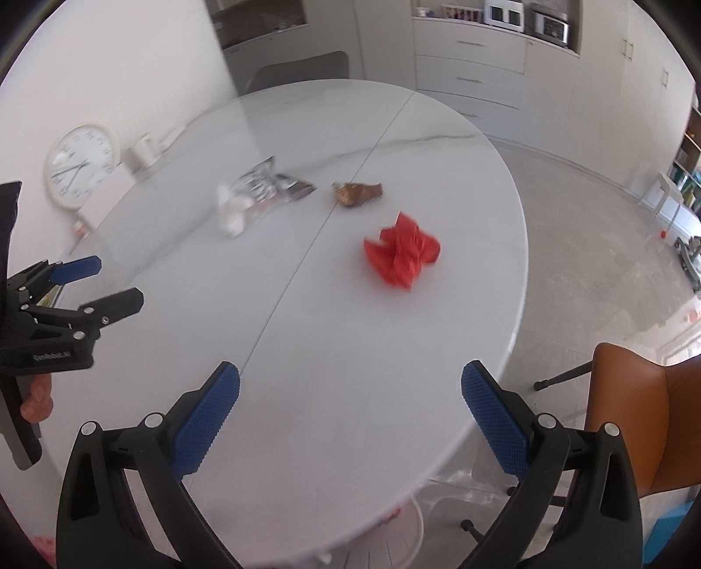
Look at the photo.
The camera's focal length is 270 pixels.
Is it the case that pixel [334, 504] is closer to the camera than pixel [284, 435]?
Yes.
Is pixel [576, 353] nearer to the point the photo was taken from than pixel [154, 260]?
No.
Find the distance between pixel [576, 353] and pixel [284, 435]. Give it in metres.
It's about 1.219 m.
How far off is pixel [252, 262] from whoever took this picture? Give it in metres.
It's 0.309 m away.
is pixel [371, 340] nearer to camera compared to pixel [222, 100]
Yes.
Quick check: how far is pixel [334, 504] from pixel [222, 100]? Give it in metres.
Around 1.313 m, point to point.
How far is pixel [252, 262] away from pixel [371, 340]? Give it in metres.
~0.172 m
